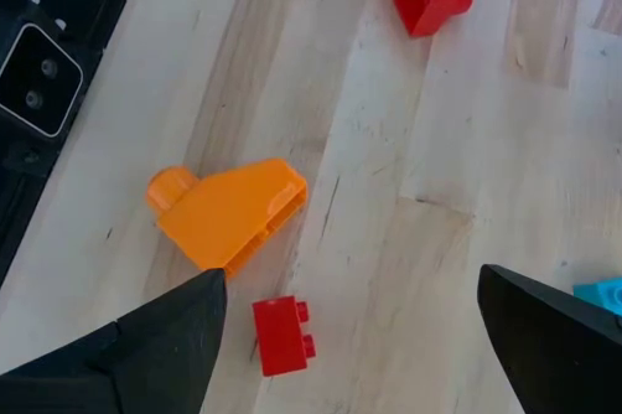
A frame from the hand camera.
Would a small move of the gripper to the camera's left take it farther from the orange block at pixel <227, 211>?
No.
Suppose the image is mirrored top-to-bottom; is the orange block at pixel <227, 211> then positioned lower in it than the small red block at pixel <283, 335>?
Yes.
